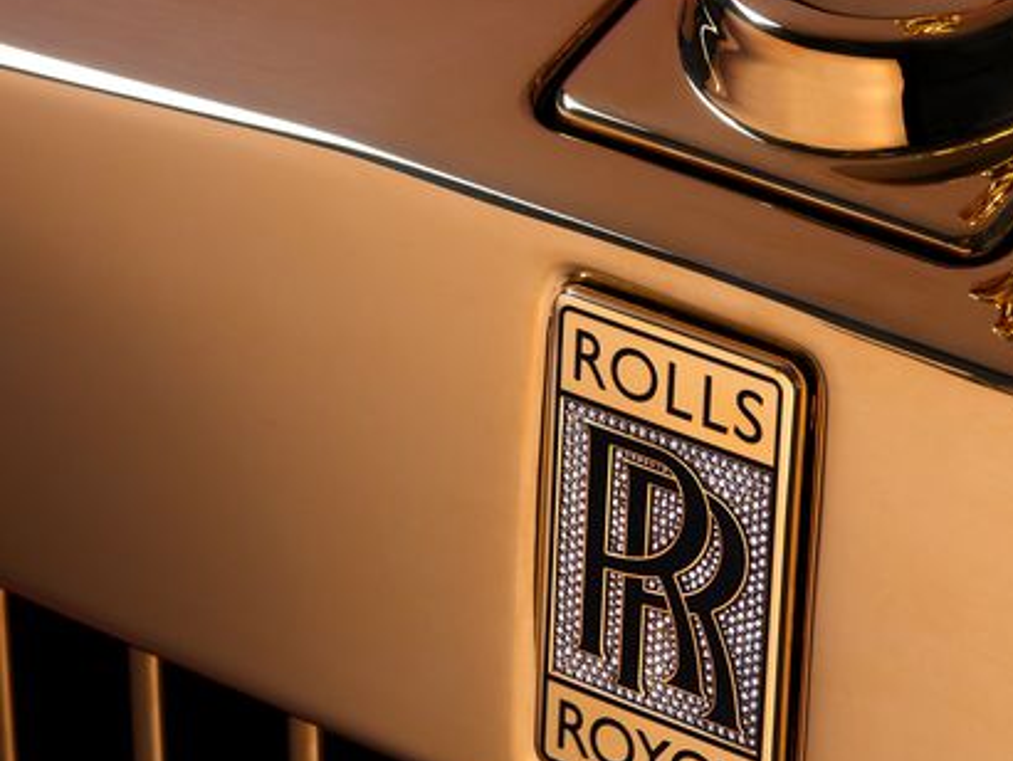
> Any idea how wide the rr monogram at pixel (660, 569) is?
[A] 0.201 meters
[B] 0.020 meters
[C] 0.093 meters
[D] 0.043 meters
B
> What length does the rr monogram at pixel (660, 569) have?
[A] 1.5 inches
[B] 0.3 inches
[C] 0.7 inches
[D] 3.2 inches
A
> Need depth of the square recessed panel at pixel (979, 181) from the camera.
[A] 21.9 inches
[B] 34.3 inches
A
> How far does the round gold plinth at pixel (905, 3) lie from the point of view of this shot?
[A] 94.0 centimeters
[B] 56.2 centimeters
B
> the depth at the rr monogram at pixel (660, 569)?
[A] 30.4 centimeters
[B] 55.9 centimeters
B
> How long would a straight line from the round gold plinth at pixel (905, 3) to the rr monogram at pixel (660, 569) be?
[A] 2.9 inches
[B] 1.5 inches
A
